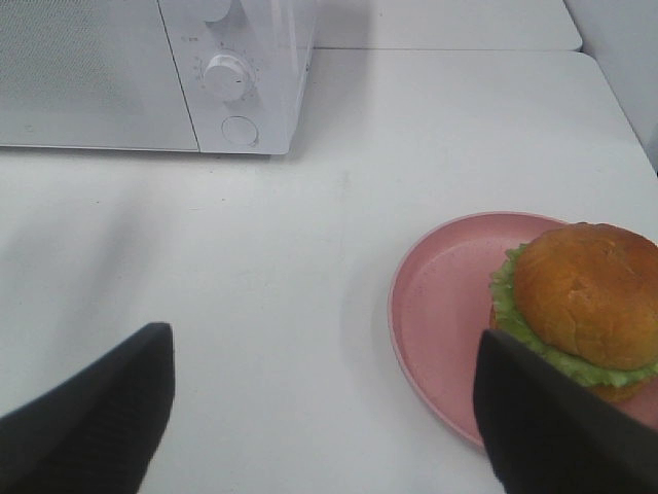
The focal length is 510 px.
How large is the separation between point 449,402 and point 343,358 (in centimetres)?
7.9

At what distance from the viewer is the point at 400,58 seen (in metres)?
0.629

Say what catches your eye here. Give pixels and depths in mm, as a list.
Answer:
- pink plate (442, 298): 398 mm
- burger (581, 310): 264 mm

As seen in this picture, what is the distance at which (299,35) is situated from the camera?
540 mm

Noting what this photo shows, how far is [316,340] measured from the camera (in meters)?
0.387

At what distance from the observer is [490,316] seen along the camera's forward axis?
1.239 ft

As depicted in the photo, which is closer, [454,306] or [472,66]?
[454,306]

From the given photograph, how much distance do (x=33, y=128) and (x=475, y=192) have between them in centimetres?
42.7

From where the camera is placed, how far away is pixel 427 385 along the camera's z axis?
35.2 cm

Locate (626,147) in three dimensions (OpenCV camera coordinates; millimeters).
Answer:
(287, -79, 504)

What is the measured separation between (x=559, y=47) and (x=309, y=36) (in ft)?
0.982

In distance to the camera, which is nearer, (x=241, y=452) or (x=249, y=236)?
(x=241, y=452)

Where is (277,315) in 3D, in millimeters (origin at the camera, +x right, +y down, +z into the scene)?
(-41, 68, 403)

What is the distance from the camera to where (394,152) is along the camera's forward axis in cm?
52.0

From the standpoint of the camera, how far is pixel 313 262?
434 millimetres

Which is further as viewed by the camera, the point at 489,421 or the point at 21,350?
the point at 21,350

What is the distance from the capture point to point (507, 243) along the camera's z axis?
42.8 cm

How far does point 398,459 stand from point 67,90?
0.414 meters
